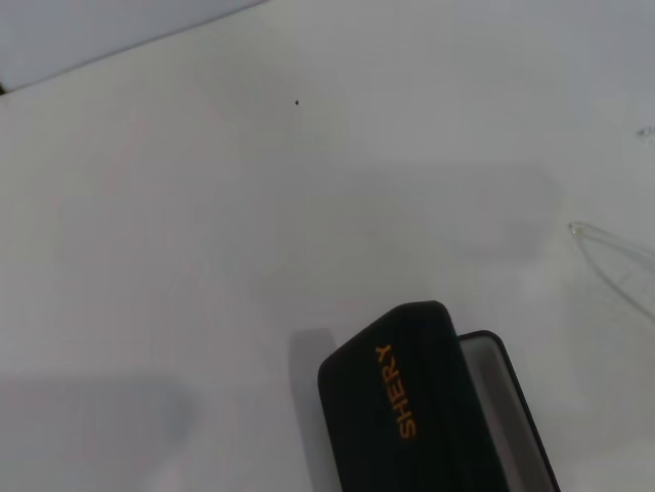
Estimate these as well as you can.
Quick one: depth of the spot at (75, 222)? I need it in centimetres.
~30.9cm
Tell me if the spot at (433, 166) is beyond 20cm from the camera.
Yep
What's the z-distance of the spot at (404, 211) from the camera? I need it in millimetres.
~329mm
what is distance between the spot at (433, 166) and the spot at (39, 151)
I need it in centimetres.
~20.6cm
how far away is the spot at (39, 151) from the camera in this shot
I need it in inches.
~12.7in
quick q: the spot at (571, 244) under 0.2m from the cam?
Nope
